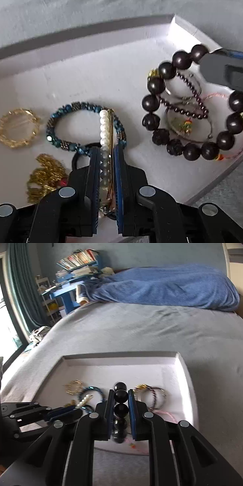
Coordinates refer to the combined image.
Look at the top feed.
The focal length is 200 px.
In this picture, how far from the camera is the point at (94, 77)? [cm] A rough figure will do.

20

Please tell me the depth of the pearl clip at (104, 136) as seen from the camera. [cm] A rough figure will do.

13

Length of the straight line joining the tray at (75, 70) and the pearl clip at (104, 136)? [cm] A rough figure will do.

10

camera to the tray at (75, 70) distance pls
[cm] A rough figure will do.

20

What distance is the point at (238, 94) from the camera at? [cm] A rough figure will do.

11

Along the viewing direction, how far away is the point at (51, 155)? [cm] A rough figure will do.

15

